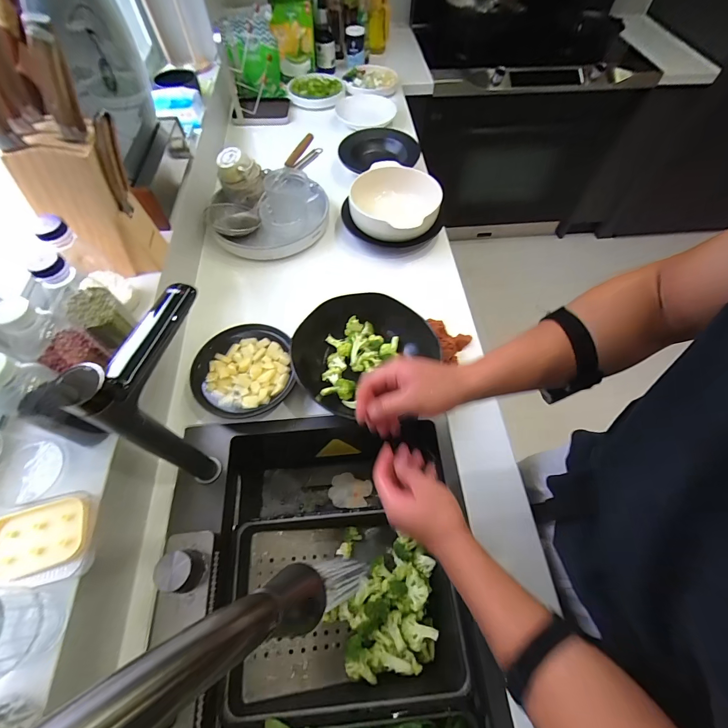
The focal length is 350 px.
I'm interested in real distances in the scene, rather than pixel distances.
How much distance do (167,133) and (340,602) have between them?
982mm

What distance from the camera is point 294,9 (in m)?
1.125

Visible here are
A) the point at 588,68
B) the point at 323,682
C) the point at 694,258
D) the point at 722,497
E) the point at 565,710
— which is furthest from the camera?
the point at 588,68

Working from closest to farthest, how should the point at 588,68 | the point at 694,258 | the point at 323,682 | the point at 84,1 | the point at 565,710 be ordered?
the point at 565,710 < the point at 694,258 < the point at 323,682 < the point at 84,1 < the point at 588,68

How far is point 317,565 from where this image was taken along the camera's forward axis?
598mm

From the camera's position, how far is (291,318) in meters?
0.906

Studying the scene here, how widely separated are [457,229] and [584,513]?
1.768 m

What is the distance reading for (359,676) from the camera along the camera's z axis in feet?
1.683

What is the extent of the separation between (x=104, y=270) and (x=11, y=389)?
283mm

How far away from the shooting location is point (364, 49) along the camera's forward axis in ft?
4.326

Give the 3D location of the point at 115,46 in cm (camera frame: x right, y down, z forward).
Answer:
(-47.9, -61.3, 67.0)

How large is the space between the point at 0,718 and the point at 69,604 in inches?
3.54

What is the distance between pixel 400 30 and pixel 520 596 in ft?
6.595

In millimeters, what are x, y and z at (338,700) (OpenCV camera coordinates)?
(-36, 470, 486)

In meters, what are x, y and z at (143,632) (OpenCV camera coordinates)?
(-0.285, 0.347, 0.449)

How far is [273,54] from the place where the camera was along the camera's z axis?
43.23 inches

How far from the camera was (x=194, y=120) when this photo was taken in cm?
89.2

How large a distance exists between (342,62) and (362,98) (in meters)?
0.362

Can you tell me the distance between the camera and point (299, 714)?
18.48 inches

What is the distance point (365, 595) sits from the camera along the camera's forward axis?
0.573m

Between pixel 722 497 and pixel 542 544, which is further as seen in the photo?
pixel 542 544

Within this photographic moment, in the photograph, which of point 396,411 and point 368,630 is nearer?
point 396,411

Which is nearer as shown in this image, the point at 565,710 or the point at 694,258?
the point at 565,710
